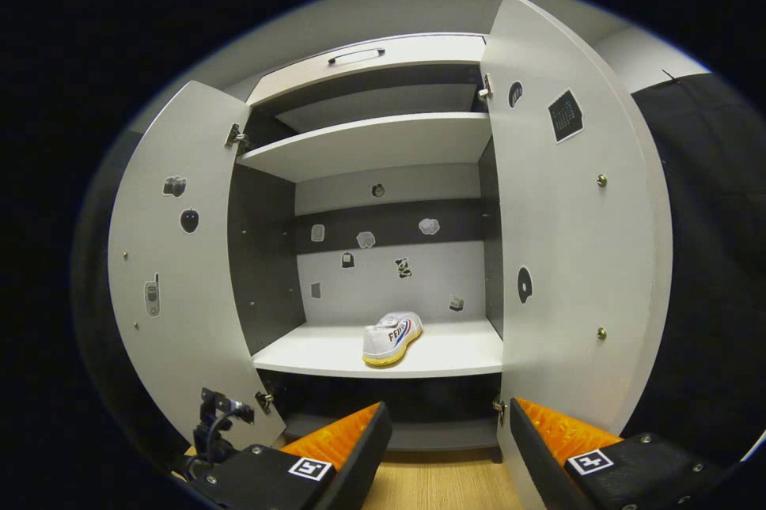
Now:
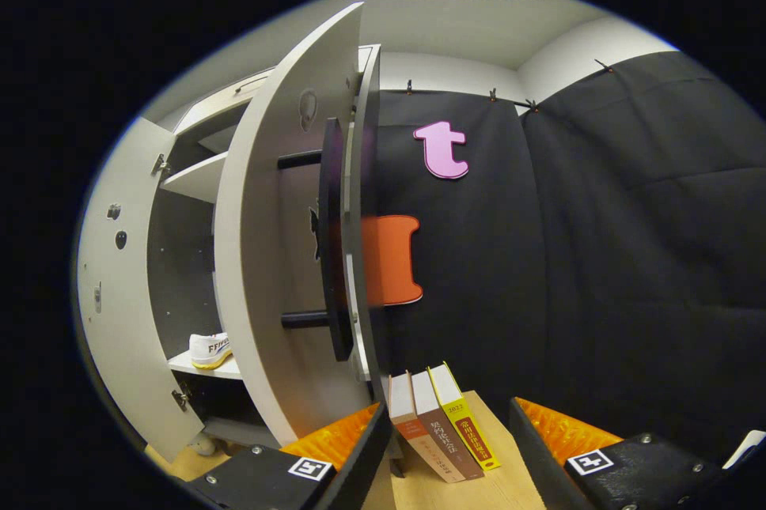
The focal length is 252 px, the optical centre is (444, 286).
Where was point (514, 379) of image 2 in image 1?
hidden
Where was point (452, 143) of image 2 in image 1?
hidden
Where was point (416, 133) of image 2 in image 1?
hidden
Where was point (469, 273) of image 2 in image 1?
hidden
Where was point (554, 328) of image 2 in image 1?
hidden
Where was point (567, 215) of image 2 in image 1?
hidden
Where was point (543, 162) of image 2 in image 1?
hidden
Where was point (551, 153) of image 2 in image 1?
hidden
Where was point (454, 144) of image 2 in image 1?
hidden
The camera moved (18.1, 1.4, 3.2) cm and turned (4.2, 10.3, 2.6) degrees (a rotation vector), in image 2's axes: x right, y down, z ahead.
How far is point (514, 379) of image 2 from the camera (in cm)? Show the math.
Same point in image 1: hidden, so can't triangulate
Depth by eye: about 87.4 cm
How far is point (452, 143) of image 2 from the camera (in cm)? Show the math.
Same point in image 1: hidden, so can't triangulate
Depth by eye: about 83.2 cm
